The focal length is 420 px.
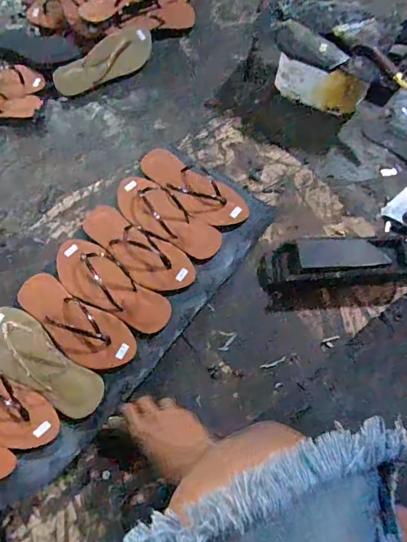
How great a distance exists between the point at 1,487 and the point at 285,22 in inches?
37.93

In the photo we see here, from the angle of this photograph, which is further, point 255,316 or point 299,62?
point 299,62

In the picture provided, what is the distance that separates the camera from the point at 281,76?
0.88 meters

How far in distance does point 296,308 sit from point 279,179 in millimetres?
270

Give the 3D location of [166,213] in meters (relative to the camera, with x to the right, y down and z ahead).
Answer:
(-0.067, -0.106, 0.768)

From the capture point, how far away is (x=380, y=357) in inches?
26.85

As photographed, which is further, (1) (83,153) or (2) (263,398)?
(1) (83,153)

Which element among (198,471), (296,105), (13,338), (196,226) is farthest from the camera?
(296,105)

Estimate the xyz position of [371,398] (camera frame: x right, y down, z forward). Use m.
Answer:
(0.264, 0.201, 0.659)

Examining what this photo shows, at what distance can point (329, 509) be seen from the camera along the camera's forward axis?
0.19 m

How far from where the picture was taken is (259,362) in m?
0.69

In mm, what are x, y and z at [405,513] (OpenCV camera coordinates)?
(297, 355, 613)

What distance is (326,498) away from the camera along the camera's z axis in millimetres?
187

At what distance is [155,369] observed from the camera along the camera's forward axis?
680 mm

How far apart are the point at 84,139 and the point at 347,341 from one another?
2.201 feet

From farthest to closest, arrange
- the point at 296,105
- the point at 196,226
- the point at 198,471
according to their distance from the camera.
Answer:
the point at 296,105 → the point at 196,226 → the point at 198,471

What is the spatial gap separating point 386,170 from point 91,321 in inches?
25.15

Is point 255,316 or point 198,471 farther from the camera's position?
point 255,316

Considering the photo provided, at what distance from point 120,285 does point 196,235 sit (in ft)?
0.54

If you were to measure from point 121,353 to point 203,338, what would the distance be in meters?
0.14

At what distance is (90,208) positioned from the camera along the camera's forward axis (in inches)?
31.61

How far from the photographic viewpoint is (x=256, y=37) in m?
0.90

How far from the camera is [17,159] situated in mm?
887
